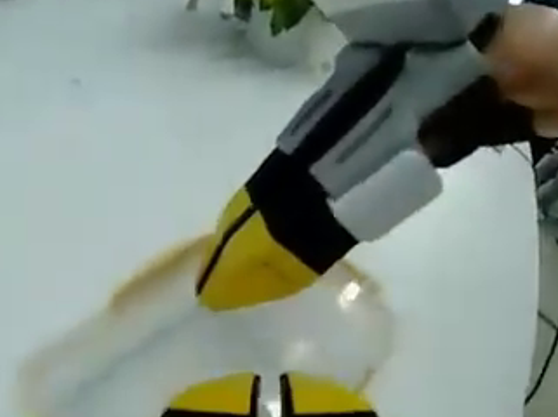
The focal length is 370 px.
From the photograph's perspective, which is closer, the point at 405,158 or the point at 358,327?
the point at 405,158

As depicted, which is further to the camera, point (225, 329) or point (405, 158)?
point (225, 329)

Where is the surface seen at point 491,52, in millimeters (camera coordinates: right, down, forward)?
(70, -51, 98)

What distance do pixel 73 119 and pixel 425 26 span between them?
36.2 cm

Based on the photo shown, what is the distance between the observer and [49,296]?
0.20 metres

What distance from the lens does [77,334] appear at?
7.49 inches

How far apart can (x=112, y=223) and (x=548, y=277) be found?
2.50 meters

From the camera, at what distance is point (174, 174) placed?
0.33 m

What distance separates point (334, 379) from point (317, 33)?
1.787ft

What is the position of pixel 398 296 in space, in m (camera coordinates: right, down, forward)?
(0.104, 0.076, 0.301)

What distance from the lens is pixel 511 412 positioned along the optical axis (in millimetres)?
234

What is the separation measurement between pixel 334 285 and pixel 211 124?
234mm

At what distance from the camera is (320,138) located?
153 mm

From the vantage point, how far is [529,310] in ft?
1.12

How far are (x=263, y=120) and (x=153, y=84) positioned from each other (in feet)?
0.51

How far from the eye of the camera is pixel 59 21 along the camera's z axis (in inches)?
21.50

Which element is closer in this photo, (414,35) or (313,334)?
(414,35)

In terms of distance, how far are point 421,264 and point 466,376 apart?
0.12 meters

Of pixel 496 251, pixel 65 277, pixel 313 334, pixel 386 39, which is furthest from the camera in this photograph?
pixel 496 251

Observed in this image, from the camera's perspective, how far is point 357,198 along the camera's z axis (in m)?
0.10

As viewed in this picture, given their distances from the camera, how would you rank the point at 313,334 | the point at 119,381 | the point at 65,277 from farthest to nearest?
1. the point at 313,334
2. the point at 65,277
3. the point at 119,381

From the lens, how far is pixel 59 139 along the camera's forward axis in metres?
0.31

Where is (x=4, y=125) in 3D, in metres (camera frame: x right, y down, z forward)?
(-0.287, -0.085, 0.297)
